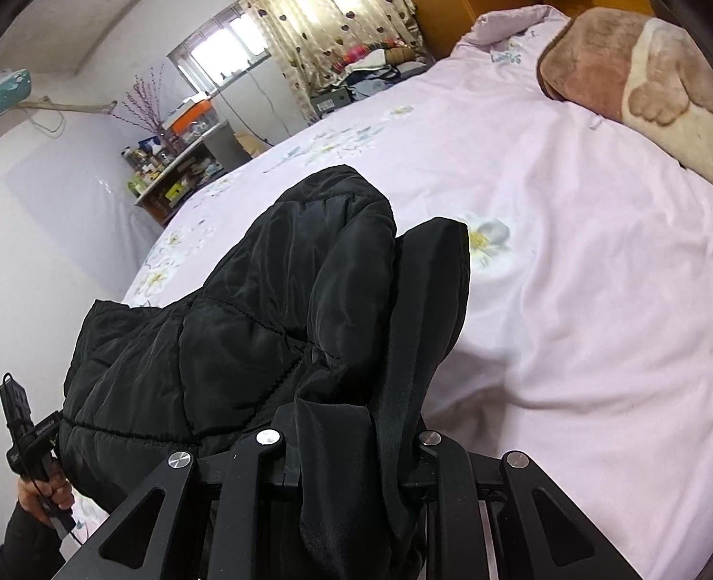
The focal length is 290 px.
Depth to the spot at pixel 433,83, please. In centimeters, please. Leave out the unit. 75.5
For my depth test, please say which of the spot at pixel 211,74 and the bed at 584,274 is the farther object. spot at pixel 211,74
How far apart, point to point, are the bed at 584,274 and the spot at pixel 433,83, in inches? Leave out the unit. 33.6
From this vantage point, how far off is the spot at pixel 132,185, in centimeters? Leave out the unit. 146.8
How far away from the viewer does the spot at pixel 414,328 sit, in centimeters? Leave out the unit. 8.8
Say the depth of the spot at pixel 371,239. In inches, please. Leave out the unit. 4.0
